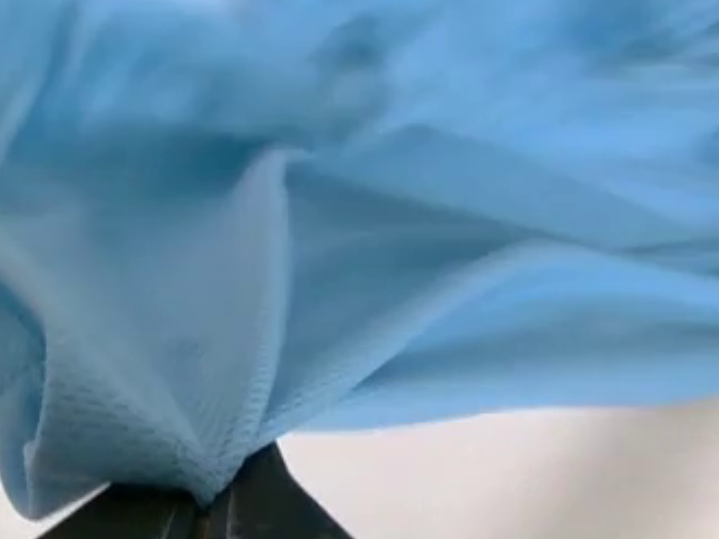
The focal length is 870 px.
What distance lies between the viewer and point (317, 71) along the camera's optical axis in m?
0.309

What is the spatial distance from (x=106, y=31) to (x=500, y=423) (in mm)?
325

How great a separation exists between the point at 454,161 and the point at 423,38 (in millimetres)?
49

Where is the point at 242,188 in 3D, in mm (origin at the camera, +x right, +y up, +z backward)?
(-40, 27, -294)

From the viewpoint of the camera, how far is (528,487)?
55.7 centimetres

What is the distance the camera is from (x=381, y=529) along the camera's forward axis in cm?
50.2

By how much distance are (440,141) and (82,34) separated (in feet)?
0.461

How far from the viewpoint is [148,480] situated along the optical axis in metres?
0.101

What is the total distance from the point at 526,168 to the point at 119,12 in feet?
0.568

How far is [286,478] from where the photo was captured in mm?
106

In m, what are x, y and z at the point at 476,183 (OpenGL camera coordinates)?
(0.044, 0.033, -0.346)

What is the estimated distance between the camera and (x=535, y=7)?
0.336m

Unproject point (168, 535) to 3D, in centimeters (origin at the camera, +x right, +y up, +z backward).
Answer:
(-1.9, -2.7, -8.5)

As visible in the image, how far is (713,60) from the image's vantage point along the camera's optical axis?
1.293 feet

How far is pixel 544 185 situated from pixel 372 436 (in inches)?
6.41

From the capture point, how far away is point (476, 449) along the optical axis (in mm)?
504

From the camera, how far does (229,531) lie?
0.282ft

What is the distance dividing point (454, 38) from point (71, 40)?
137 millimetres
